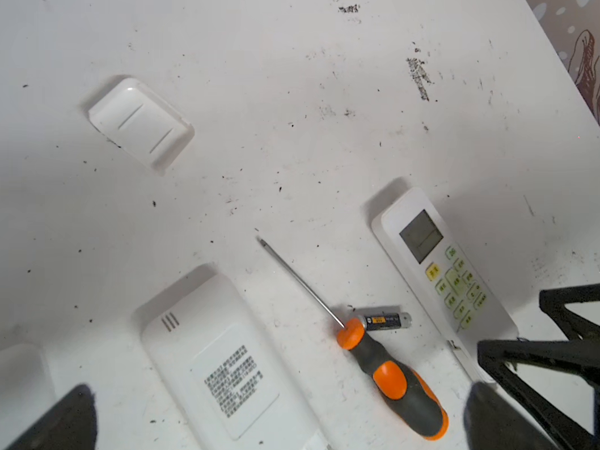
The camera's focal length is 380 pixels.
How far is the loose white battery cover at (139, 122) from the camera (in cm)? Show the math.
True size ~ 3.9 cm
Opposite edges: (120, 147), (159, 98)
Size in the image = sqrt((159 - 120)**2 + (147 - 98)**2) = 63 px
Depth = focal length * true size / size in the image = 380 * 3.9 / 63 = 23.5 cm
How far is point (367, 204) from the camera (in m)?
0.293
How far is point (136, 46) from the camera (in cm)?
26.0
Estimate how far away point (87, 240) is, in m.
0.206
